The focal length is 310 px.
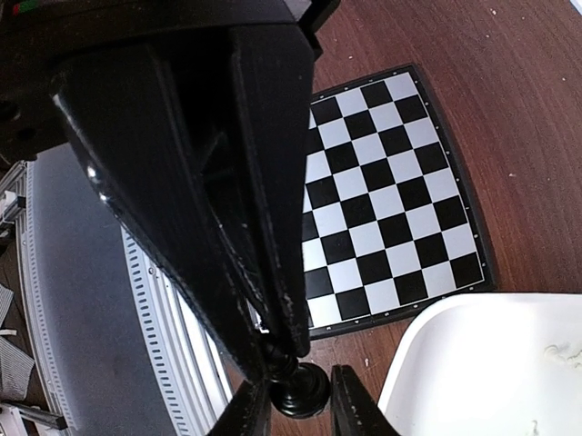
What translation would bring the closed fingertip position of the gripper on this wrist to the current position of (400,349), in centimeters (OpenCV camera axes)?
(8.9, 6.0, 14.6)

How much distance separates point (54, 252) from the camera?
501 millimetres

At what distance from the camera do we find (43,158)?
0.560 m

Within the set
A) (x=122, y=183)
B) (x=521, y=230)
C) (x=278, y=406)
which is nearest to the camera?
(x=122, y=183)

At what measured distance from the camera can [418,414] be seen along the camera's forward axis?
0.288 meters

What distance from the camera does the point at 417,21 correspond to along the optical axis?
346 mm

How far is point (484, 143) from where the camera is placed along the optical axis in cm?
30.7

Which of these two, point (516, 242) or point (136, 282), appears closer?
point (516, 242)

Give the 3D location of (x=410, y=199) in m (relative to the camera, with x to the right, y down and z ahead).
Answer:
(0.121, -0.017, 0.311)

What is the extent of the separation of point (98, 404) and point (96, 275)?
25.7 centimetres

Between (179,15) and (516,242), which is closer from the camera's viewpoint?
(179,15)

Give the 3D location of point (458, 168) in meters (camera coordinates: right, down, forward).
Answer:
(0.177, -0.051, 0.300)

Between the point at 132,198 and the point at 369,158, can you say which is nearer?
the point at 132,198

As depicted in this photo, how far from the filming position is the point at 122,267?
431 millimetres

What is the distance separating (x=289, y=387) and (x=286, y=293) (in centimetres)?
3.6

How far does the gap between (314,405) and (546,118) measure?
0.408m

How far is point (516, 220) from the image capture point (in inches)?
11.26

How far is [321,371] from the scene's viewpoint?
0.089 m

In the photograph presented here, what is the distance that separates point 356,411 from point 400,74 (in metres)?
0.360

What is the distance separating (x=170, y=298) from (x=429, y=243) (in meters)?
0.340

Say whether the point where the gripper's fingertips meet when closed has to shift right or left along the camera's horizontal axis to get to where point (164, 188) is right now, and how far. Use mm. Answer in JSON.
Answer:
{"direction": "left", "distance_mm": 24}

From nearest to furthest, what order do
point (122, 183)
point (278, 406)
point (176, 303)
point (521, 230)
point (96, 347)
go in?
point (122, 183) < point (278, 406) < point (521, 230) < point (176, 303) < point (96, 347)

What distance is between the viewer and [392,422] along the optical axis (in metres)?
0.278

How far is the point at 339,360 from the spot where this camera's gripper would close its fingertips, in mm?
263

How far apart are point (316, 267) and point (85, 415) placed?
0.584 m

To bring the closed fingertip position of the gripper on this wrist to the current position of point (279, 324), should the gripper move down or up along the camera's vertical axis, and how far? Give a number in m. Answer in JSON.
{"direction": "up", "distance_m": 0.028}

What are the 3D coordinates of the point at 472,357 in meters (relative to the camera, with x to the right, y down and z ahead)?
(0.197, 0.158, 0.281)
